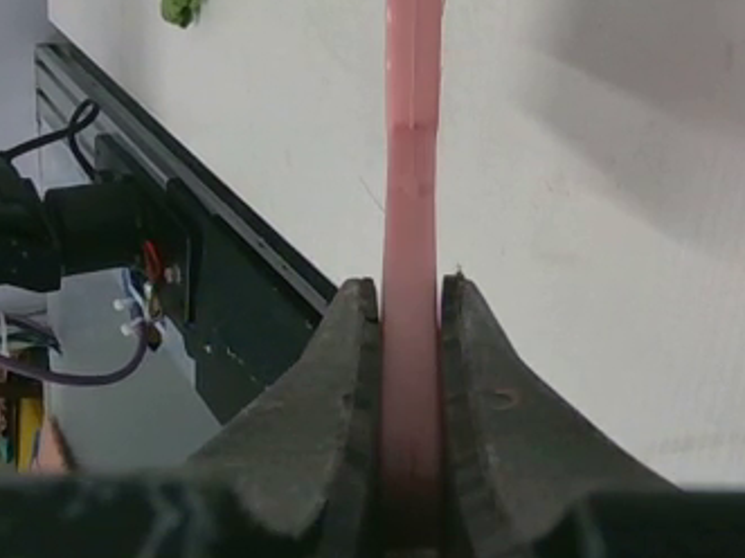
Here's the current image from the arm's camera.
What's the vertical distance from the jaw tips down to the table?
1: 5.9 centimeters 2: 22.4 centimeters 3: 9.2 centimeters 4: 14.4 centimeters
4: 14.4 centimeters
